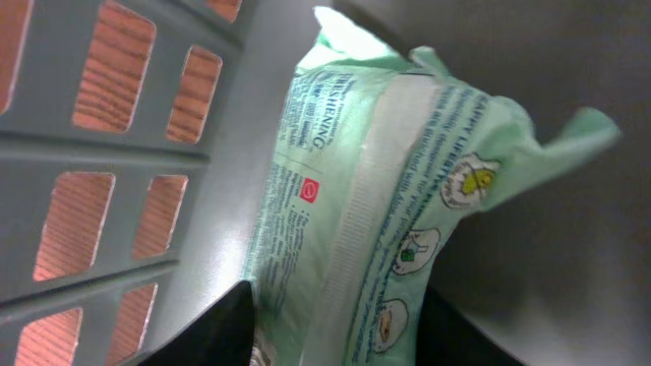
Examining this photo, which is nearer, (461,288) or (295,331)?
(295,331)

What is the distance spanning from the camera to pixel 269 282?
3.33 inches

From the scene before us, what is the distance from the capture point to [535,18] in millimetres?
94

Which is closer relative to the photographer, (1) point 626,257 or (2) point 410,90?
(2) point 410,90

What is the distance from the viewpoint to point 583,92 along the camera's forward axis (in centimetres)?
9.1

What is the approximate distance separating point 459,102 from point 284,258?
0.05m

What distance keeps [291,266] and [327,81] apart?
4.6 cm

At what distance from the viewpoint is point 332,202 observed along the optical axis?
7.6 cm

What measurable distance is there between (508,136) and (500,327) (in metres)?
0.06

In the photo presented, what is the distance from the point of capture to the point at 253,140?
11.9 cm

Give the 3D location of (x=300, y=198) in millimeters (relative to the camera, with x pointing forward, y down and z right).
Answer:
(81, 4, -7)

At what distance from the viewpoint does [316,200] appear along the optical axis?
0.257 ft

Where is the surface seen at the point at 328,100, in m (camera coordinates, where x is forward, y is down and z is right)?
(0.078, -0.020, 0.000)

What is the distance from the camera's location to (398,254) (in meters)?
0.07

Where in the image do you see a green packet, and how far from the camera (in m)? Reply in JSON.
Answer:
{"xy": [408, 174], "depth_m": 0.068}

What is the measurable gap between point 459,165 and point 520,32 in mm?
56

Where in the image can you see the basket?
[102,153]

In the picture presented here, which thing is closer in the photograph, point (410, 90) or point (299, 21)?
point (410, 90)

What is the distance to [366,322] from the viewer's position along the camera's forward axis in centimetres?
7.2
